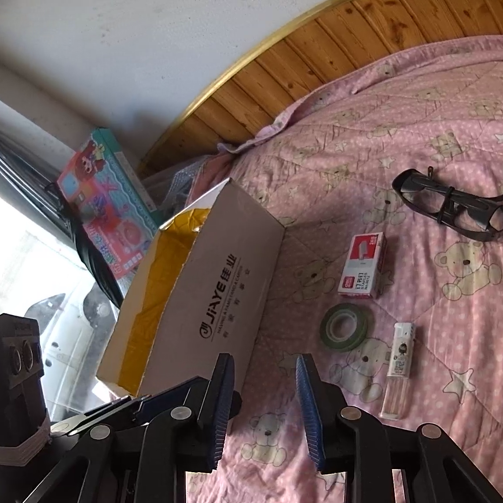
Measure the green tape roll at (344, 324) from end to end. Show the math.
True span ≈ 4.8 cm
Edges: (336, 350), (352, 303)
Span in pixels = √((352 - 336)² + (350 - 303)²) = 50 px
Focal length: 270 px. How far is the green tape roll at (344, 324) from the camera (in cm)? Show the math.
Depth = focal length × true span / span in pixels = 270 × 4.8 / 50 = 25.9 cm
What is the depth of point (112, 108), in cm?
68.3
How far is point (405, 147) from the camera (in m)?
0.302
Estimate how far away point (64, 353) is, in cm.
358.6
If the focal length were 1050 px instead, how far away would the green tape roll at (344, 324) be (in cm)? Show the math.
Depth = focal length × true span / span in pixels = 1050 × 4.8 / 50 = 100.8 cm
